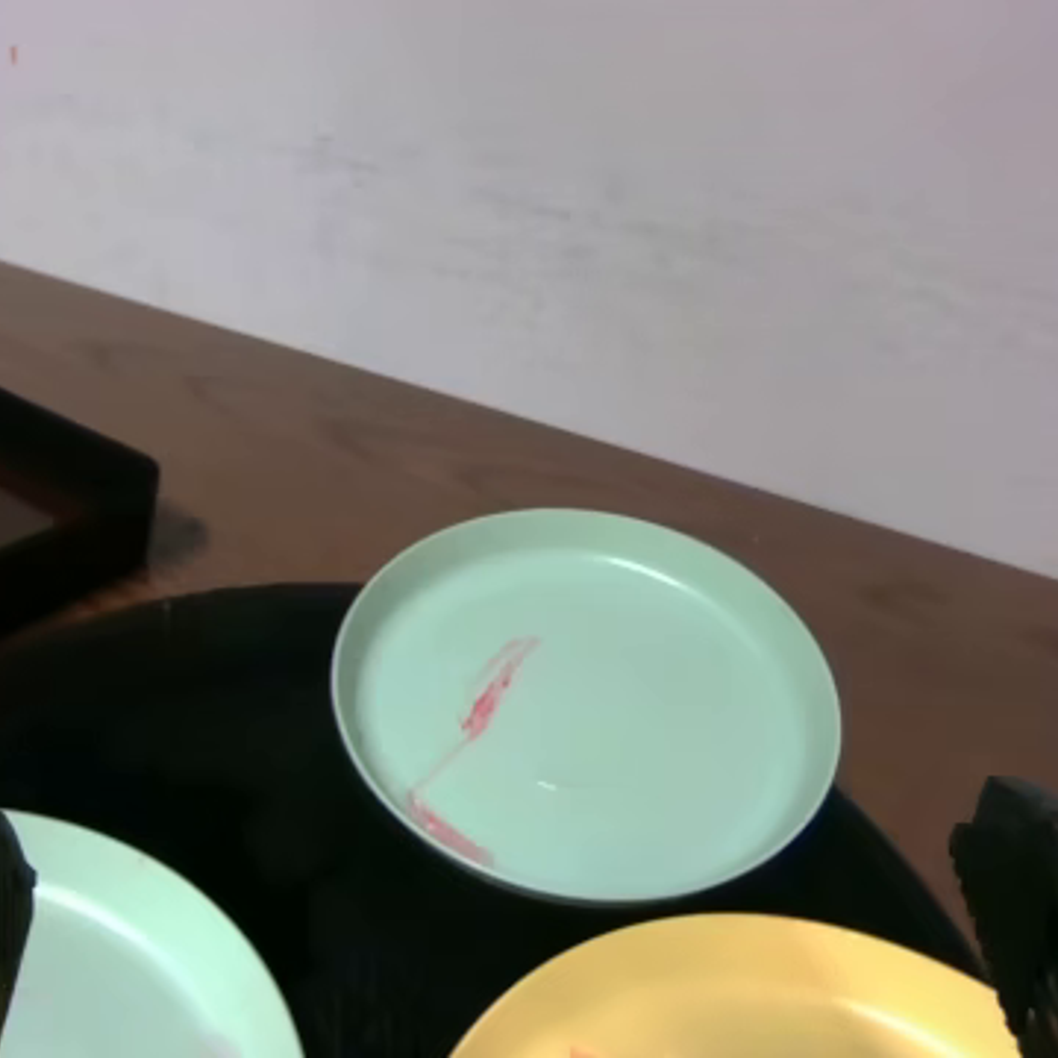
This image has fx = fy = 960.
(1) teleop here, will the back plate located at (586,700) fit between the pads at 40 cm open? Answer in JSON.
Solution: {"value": true}
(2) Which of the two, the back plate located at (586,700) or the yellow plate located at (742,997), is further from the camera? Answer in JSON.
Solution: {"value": "back plate"}
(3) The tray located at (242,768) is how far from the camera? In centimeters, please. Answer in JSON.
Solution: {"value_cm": 32.8}
